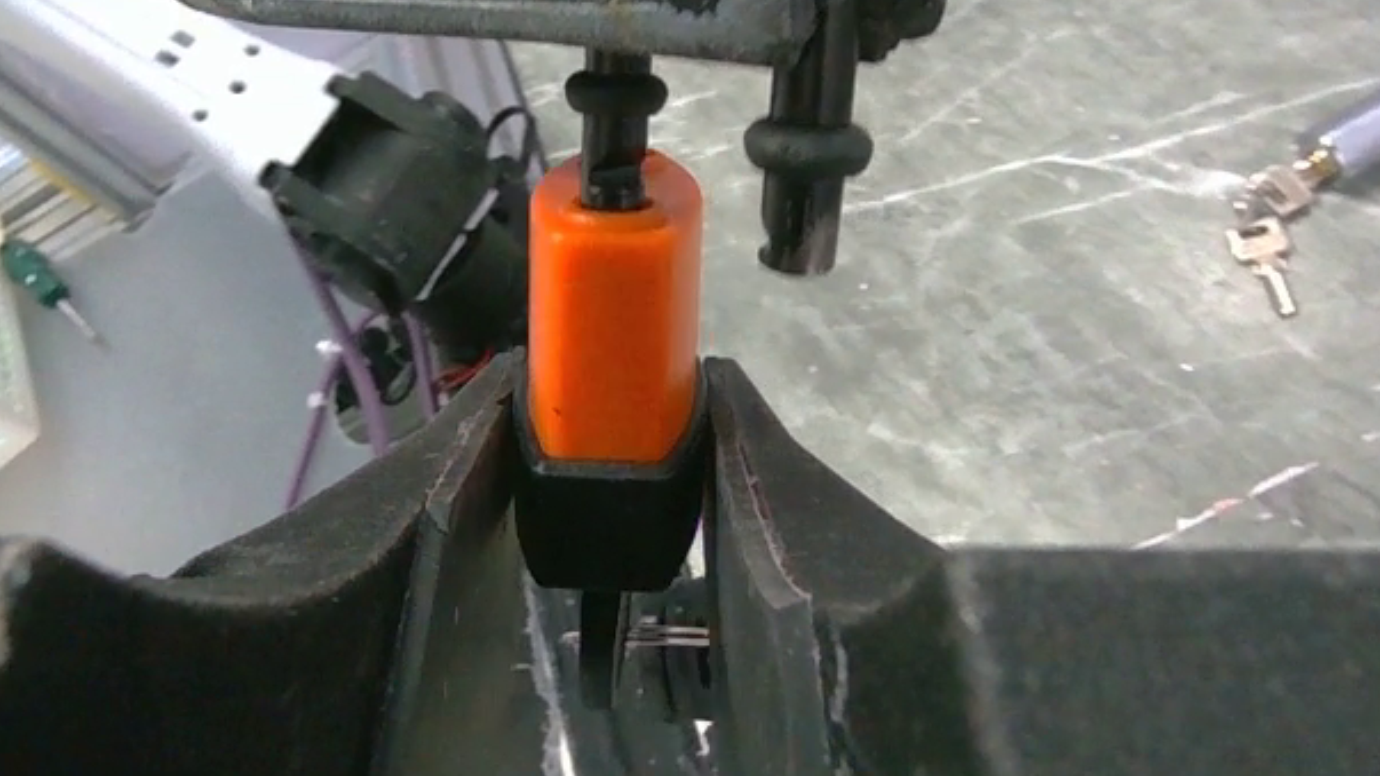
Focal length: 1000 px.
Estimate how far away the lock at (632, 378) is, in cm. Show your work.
Real size ≈ 2.0 cm
Opposite edges: (524, 381), (700, 377)
Apparent size = sqrt((700 - 524)^2 + (381 - 377)^2) = 176 px
Distance = focal length * real size / apparent size = 1000 * 2.0 / 176 = 11.4 cm
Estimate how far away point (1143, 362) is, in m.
0.37
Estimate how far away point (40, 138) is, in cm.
64.7
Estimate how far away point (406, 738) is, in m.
0.07
